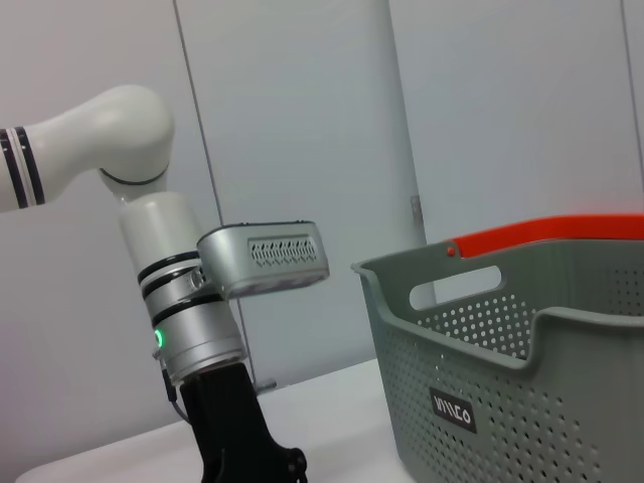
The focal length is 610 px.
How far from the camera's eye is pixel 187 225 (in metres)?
0.512

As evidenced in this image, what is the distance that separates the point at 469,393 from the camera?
413mm

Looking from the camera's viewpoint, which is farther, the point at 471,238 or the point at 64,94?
the point at 64,94

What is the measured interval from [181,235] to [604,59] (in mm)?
433

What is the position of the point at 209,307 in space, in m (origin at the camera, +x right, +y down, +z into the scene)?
(-0.093, 0.051, 0.479)

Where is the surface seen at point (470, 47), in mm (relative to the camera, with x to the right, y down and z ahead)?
(177, -243, 764)

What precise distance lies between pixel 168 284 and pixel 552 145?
44.3 centimetres

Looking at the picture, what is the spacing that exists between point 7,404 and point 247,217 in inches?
15.24

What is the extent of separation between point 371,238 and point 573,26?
0.416 meters

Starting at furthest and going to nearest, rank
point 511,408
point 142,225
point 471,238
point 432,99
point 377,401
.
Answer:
point 432,99 → point 377,401 → point 471,238 → point 142,225 → point 511,408

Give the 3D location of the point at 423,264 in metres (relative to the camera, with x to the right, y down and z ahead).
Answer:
(0.097, 0.022, 0.624)

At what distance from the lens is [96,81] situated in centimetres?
78.5

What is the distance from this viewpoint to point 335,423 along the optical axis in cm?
70.3

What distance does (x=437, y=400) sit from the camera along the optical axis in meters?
0.461

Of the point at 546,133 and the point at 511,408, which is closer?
the point at 511,408

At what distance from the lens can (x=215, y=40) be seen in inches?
32.72

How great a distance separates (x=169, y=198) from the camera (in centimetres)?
51.9

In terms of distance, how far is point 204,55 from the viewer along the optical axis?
32.61 inches

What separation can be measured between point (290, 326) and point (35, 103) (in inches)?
17.63

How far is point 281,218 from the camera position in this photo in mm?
882

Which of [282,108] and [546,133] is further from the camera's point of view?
[282,108]

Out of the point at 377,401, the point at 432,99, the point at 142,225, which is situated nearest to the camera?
the point at 142,225

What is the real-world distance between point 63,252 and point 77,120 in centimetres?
34.8
